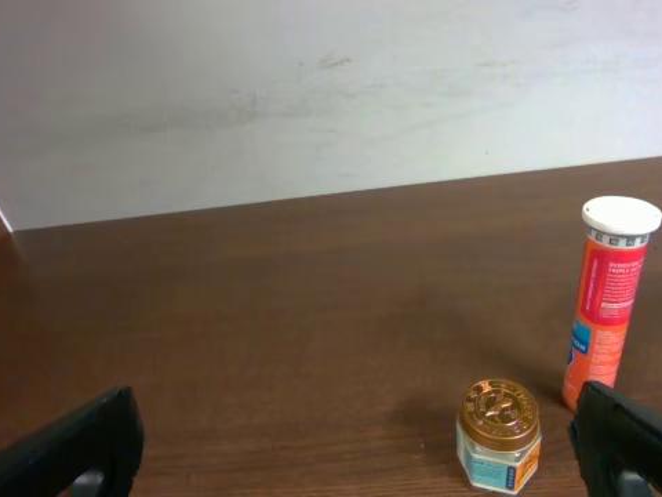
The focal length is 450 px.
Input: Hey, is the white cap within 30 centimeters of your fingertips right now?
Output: yes
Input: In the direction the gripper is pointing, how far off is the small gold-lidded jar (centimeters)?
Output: 8.7 centimeters
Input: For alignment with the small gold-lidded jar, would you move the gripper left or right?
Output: right
